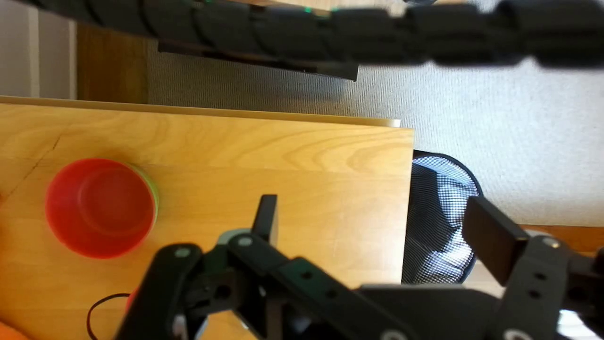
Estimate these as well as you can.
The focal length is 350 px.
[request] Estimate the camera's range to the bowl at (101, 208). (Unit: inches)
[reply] 17.4
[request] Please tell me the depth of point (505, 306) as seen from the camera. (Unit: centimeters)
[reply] 7.7
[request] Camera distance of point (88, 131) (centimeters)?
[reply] 43.5
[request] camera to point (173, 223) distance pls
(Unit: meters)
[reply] 0.463
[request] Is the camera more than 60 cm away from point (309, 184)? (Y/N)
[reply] N
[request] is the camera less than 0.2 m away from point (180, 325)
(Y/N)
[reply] Y
